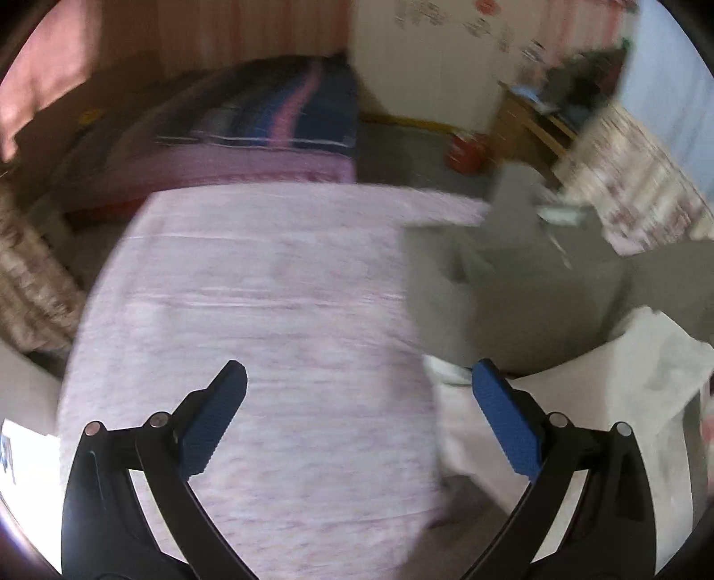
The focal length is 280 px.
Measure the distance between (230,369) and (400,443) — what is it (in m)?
0.148

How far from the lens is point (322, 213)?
1.026 feet

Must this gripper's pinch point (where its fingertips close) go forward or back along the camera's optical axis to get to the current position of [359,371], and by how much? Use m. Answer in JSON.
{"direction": "forward", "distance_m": 0.083}

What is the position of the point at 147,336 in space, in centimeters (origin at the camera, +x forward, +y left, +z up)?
(20.5, 20.1, -4.8)

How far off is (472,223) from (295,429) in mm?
309

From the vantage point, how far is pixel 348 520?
0.144 metres

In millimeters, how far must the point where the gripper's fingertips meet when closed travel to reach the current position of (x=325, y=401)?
88

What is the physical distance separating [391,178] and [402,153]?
0.393 metres

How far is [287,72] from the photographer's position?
1.508 meters

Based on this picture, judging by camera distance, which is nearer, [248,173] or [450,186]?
[248,173]

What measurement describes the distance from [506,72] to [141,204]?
2.880m

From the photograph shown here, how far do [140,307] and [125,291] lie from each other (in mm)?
40

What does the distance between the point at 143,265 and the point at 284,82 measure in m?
1.625

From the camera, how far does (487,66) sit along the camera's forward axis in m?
1.585

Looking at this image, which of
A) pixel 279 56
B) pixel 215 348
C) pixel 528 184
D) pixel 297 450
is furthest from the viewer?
pixel 279 56

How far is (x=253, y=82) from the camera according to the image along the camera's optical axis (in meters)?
1.325

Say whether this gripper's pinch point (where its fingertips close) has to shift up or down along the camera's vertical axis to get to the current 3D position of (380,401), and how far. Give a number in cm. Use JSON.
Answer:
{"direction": "down", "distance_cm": 5.5}

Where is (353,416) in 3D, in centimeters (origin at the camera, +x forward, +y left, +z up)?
(19.2, 0.3, -9.8)

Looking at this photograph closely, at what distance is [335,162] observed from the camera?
3.301 feet

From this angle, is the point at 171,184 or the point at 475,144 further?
the point at 475,144

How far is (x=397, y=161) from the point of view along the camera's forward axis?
1750 mm

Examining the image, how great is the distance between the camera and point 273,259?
0.882 ft

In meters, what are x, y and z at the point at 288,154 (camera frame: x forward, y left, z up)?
(0.968, 0.273, 0.518)

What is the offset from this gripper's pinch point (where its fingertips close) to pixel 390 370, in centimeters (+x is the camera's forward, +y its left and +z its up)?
(8.6, -2.7, -3.3)

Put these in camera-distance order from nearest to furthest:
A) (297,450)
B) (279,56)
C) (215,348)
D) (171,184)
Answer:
(297,450) < (215,348) < (171,184) < (279,56)

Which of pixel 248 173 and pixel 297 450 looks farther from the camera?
pixel 248 173

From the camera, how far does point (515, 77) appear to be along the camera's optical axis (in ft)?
5.264
